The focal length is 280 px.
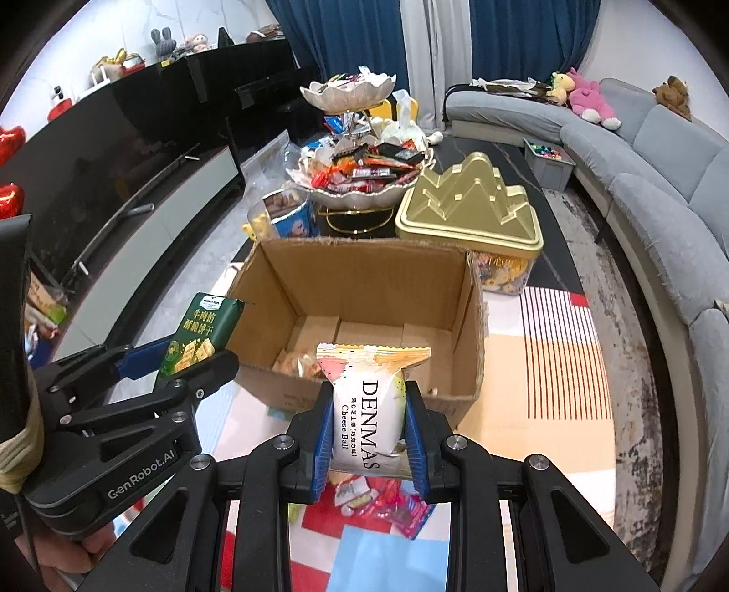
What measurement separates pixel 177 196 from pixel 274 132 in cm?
95.7

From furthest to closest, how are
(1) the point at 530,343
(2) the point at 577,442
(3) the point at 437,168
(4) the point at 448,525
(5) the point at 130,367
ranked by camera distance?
(3) the point at 437,168
(1) the point at 530,343
(2) the point at 577,442
(4) the point at 448,525
(5) the point at 130,367

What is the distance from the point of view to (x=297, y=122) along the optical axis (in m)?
1.62

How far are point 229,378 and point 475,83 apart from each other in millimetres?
2211

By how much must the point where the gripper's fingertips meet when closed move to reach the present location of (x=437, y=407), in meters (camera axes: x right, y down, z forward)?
(0.046, 0.028, 0.052)

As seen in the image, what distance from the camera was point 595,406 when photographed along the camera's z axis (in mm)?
269

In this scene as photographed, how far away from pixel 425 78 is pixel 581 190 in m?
1.50

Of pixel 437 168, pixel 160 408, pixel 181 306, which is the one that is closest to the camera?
pixel 160 408

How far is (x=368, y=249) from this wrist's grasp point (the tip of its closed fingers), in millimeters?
176

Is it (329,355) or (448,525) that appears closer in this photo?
(329,355)

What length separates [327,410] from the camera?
0.09m

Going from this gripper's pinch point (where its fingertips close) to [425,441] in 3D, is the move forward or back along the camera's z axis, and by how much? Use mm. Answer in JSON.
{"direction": "back", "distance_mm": 53}

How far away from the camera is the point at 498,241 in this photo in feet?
1.06

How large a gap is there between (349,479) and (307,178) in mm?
504

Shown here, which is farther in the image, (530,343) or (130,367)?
(530,343)

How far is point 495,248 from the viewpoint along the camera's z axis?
329 mm

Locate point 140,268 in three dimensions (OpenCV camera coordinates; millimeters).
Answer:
(-1021, -199, 938)

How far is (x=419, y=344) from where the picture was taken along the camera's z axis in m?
0.35

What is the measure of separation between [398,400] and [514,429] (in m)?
0.26

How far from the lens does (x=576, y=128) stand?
3.284ft

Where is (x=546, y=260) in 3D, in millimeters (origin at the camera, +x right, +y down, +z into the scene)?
(323, -97, 430)

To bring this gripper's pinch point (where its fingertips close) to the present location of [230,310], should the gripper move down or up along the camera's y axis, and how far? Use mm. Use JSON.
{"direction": "up", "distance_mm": 38}

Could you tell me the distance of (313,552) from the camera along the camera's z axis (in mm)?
219

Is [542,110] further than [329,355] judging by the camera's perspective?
Yes

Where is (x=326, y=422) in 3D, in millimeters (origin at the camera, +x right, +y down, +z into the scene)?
(-14, 36, 87)

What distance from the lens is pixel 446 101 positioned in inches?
55.34

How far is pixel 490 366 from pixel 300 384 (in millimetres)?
243
